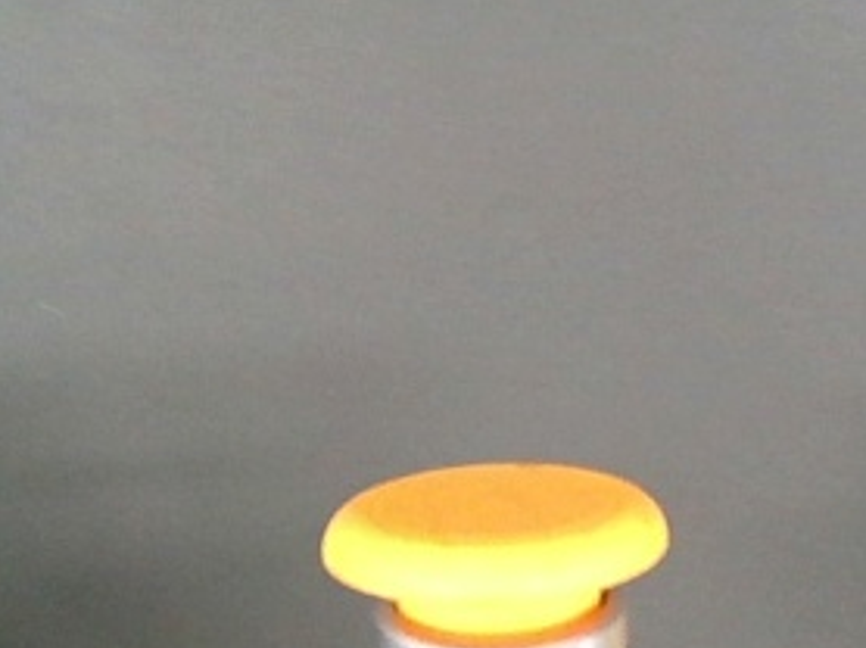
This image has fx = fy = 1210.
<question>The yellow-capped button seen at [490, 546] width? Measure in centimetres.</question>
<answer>3.9 centimetres.</answer>
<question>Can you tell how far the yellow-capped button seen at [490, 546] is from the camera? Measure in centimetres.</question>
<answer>13.0 centimetres.</answer>
